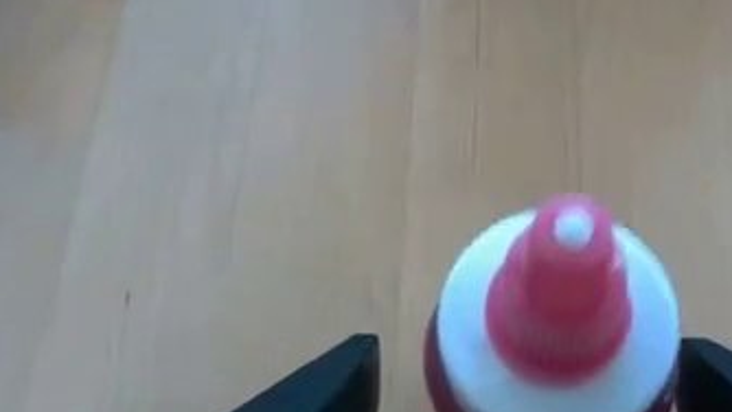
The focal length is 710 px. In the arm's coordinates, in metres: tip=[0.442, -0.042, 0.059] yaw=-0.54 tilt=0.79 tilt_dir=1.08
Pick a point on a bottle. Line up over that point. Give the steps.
Bottle: at (553, 323)
Going straight down, the gripper lands at: (525, 367)
Gap right in the image ≈ 0.001 m
Gap up in the image ≈ -0.008 m, after correcting for the viewing angle (in raw pixels, the point is above the landing spot)
Image right, in the arm's axes = (cos(yaw), sin(yaw)) = (cos(-0.54), sin(-0.54)) = (0.858, -0.514)
Image up, in the arm's axes = (-sin(yaw), cos(yaw)) = (0.514, 0.858)
Move = gap right × image right + gap up × image up = 0.001 × (0.858, -0.514) + (-0.008) × (0.514, 0.858) = (-0.003, -0.007) m
New position = tip + move = (0.442, -0.042) + (-0.003, -0.007) = (0.439, -0.049) m
Distance to move = √((-0.003)² + (-0.007)²) = 0.008 m
Lined up to begin with (within 0.02 m)? 0.008 < 0.02, so yes
